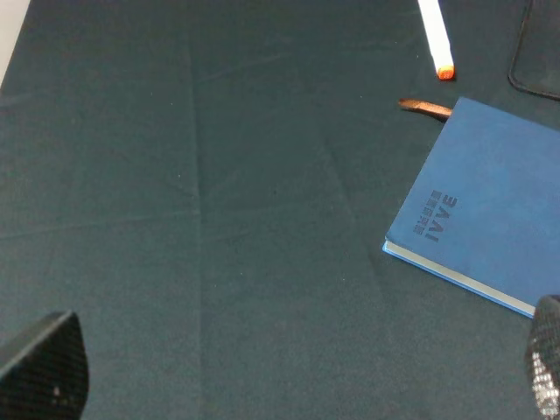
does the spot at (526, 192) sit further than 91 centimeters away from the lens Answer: No.
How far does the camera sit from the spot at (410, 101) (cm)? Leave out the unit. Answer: 45.3
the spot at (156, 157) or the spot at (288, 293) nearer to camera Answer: spot at (288, 293)
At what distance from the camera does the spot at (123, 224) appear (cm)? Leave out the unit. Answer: 40.8
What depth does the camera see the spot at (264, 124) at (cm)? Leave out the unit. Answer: 45.4
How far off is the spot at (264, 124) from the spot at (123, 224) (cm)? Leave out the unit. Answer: 14.3
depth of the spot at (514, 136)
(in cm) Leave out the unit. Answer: 41.6
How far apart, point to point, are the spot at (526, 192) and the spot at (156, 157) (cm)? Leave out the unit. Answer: 28.8
